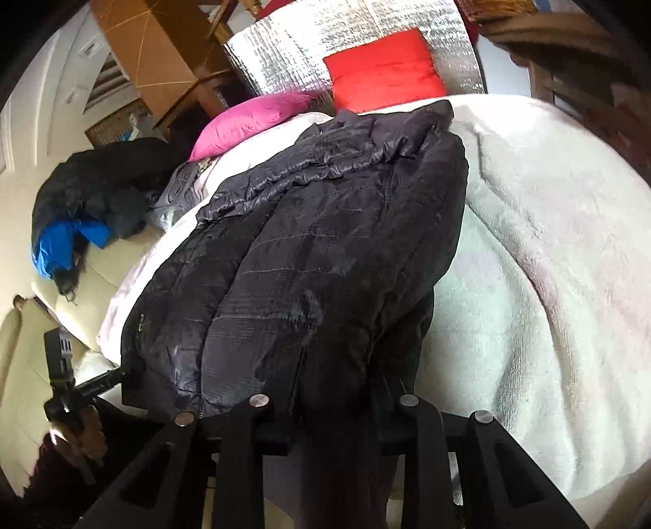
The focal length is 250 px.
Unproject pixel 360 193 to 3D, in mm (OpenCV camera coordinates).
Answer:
(33, -102, 261)

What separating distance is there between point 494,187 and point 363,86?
74.5cm

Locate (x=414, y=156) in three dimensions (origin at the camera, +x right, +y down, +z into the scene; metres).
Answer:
(0.100, -0.155, 0.257)

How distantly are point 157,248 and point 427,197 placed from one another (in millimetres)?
819

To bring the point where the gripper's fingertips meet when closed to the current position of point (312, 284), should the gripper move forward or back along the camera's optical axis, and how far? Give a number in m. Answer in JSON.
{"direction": "forward", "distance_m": 0.073}

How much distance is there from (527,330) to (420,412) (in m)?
0.109

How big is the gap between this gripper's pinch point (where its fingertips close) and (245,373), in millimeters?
89

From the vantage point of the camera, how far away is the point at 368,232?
0.715 feet

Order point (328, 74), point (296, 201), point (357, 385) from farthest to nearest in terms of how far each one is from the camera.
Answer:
point (328, 74)
point (296, 201)
point (357, 385)

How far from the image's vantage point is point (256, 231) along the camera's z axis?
0.321 meters

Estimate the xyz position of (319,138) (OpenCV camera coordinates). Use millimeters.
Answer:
(-17, -248, 366)

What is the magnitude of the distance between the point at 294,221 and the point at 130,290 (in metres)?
0.659

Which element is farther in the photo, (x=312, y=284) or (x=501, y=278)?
(x=312, y=284)

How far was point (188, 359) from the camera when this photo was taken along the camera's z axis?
222 millimetres

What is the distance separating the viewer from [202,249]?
374mm

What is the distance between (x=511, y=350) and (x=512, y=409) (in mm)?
38

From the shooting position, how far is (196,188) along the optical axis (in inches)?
30.53

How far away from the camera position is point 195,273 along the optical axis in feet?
1.047

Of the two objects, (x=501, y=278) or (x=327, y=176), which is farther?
(x=327, y=176)

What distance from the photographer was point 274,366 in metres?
0.172

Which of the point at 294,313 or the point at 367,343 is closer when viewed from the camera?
the point at 367,343

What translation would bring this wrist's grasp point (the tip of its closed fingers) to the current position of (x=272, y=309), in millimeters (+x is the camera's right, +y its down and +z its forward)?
(-48, -18, 74)

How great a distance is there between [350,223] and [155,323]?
28.0 cm

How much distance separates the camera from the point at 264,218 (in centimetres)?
33.6

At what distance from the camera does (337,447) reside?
8.1cm

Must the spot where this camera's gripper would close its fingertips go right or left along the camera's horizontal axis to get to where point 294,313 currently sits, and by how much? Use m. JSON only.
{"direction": "left", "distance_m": 0.028}

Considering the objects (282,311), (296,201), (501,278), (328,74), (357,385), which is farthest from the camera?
(328,74)
